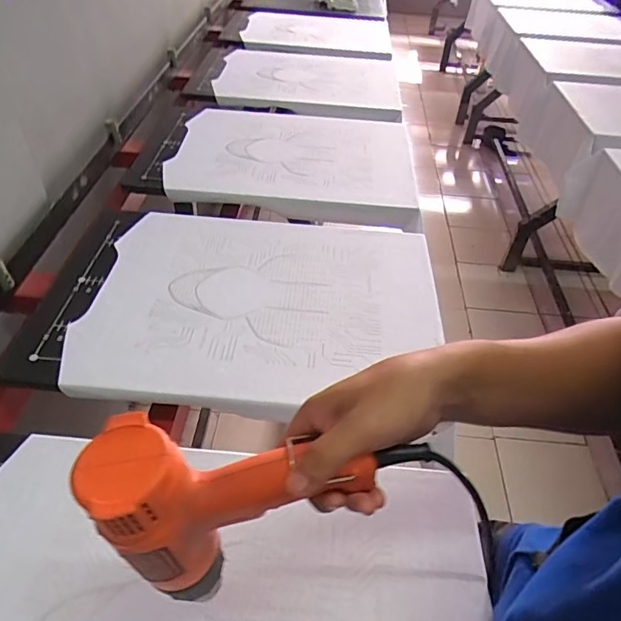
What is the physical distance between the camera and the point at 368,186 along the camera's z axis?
3.421ft

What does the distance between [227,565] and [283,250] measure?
0.53 m

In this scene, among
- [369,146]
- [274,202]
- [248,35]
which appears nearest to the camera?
[274,202]

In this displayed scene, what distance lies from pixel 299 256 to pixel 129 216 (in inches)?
14.11

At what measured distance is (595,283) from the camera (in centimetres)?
227.6

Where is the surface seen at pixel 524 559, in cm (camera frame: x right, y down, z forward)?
(20.6, 23.9, 46.0)

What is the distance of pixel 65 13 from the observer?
1.24 m

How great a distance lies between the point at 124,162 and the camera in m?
1.13

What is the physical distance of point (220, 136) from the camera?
1.09 metres

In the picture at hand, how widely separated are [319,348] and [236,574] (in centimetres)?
30.5

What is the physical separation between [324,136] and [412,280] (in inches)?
23.65

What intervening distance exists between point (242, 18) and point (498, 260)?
171.1 centimetres

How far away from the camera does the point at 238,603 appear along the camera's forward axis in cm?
45.1

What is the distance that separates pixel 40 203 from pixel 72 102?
0.67m

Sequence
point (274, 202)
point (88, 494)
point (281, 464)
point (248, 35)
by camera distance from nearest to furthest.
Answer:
point (88, 494) < point (281, 464) < point (274, 202) < point (248, 35)

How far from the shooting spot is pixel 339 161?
1.13 m

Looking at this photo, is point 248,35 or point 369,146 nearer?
point 369,146

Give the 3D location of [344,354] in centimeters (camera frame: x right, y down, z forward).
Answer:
(4.9, 6.3, 68.8)

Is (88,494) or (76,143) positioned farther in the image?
(76,143)

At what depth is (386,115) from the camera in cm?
137.0

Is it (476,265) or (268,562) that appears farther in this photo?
(476,265)

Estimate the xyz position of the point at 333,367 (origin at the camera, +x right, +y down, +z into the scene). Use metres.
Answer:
(0.032, 0.080, 0.669)

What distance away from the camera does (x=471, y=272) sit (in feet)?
8.10
